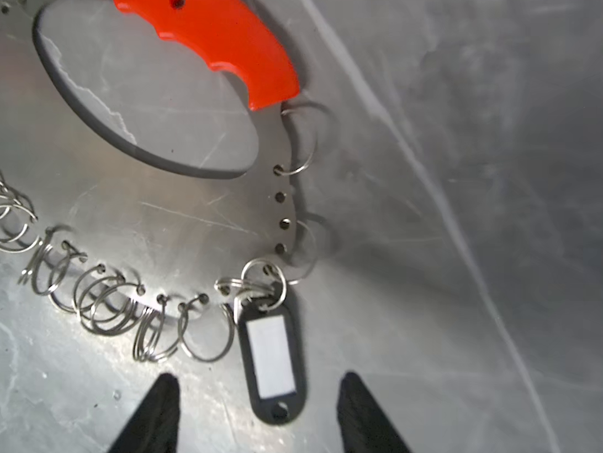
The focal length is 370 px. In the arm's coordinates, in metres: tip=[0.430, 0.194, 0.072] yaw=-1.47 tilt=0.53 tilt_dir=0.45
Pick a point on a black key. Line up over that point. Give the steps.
Black key: pixel (269, 364)
Spot straight below the gripper: (277, 320)
Gap right in the picture: about -0.004 m
Gap up in the picture: about -0.017 m
Picture right, in the arm's axes = (cos(yaw), sin(yaw)) = (cos(-1.47), sin(-1.47)) = (0.101, -0.995)
Picture up, in the arm's axes = (-sin(yaw), cos(yaw)) = (0.995, 0.101)
Move = gap right * picture right + gap up * picture up = -0.004 * (0.101, -0.995) + (-0.017) * (0.995, 0.101) = (-0.017, 0.002) m
Target = tip + move = (0.430, 0.194) + (-0.017, 0.002) = (0.413, 0.196) m
Distance to move = sqrt((-0.017)^2 + 0.002^2) = 0.017 m
Lined up before moving (within 0.02 m)? 0.017 < 0.02, so yes
